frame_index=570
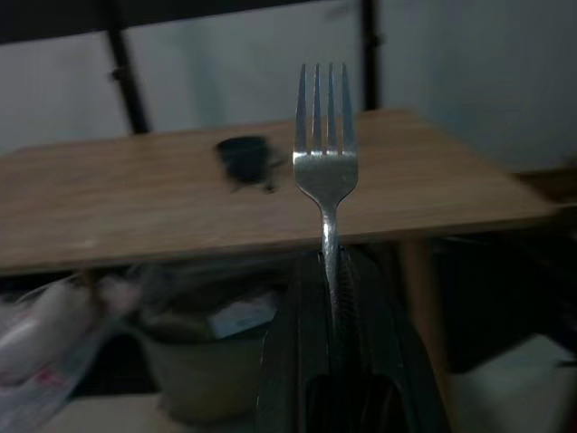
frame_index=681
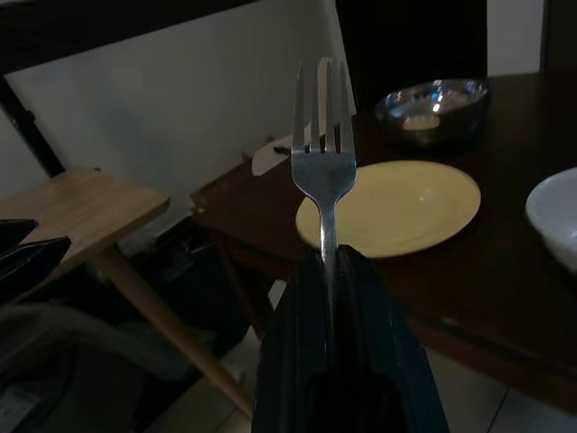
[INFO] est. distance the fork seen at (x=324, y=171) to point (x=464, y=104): 45.0 centimeters
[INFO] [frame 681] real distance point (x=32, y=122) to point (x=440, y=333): 140.9 centimeters
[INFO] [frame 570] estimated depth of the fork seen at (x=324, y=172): 12.0 centimeters
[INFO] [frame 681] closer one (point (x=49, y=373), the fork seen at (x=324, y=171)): the fork seen at (x=324, y=171)
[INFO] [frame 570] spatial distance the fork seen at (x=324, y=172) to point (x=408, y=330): 5.9 centimeters
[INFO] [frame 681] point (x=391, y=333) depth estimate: 7.2 centimeters
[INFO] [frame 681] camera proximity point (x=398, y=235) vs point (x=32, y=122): point (x=398, y=235)
